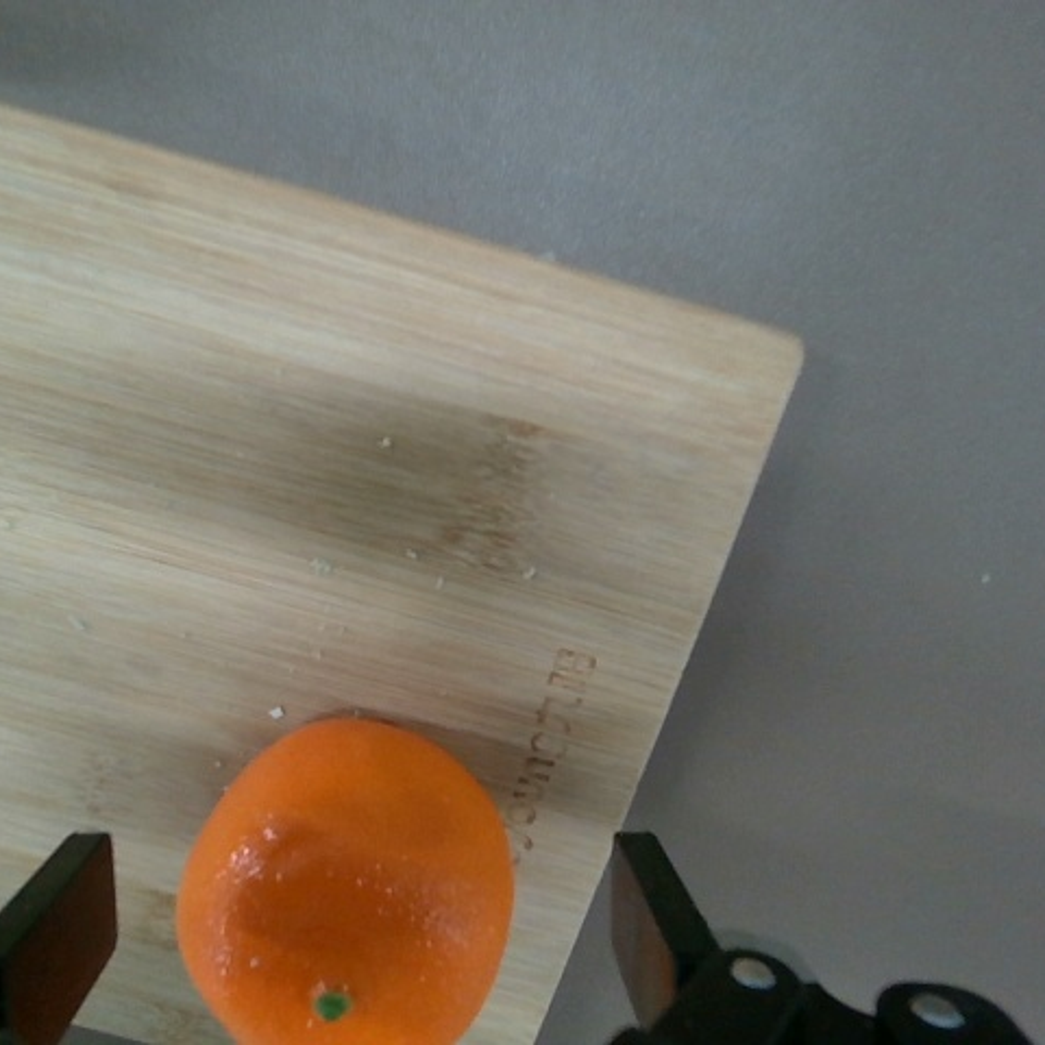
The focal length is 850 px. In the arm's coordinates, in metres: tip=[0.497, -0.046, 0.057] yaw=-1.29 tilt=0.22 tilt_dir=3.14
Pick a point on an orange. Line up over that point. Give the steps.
Orange: pixel (347, 904)
Where the gripper would land: (367, 839)
Gap right in the image ~ -0.004 m
Gap up in the image ~ -0.010 m
Image right, in the arm's axes = (cos(yaw), sin(yaw)) = (cos(-1.29), sin(-1.29)) = (0.277, -0.961)
Image up, in the arm's axes = (-sin(yaw), cos(yaw)) = (0.961, 0.277)
Move = gap right * image right + gap up * image up = -0.004 * (0.277, -0.961) + (-0.010) * (0.961, 0.277) = (-0.011, 0.001) m
New position = tip + move = (0.497, -0.046) + (-0.011, 0.001) = (0.486, -0.045) m
Distance to move = sqrt((-0.011)**2 + 0.001**2) = 0.011 m
Lined up already (within 0.02 m)? 0.011 < 0.02, so yes
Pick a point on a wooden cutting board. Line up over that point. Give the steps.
Wooden cutting board: pixel (157, 458)
Where the gripper would land: (367, 839)
Gap right in the image ~ -0.052 m
Gap up in the image ~ 0.067 m
Image right, in the arm's axes = (cos(yaw), sin(yaw)) = (cos(-1.29), sin(-1.29)) = (0.277, -0.961)
Image up, in the arm's axes = (-sin(yaw), cos(yaw)) = (0.961, 0.277)
Move = gap right * image right + gap up * image up = -0.052 * (0.277, -0.961) + 0.067 * (0.961, 0.277) = (0.050, 0.069) m
New position = tip + move = (0.497, -0.046) + (0.050, 0.069) = (0.547, 0.023) m
Distance to move = sqrt(0.050**2 + 0.069**2) = 0.085 m
Lined up already (within 0.02 m)? 0.085 >= 0.02, so no
